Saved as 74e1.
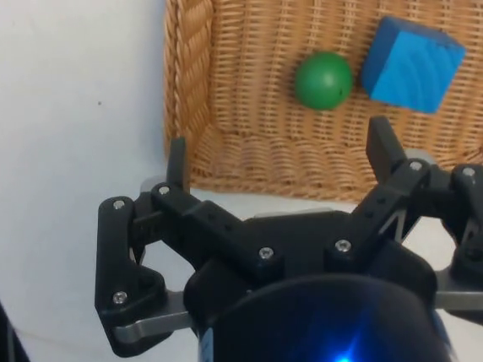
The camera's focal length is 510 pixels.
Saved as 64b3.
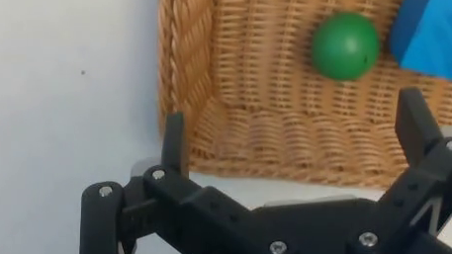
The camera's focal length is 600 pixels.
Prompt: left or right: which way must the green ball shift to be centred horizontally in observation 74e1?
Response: Left.

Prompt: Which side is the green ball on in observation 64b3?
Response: Right.

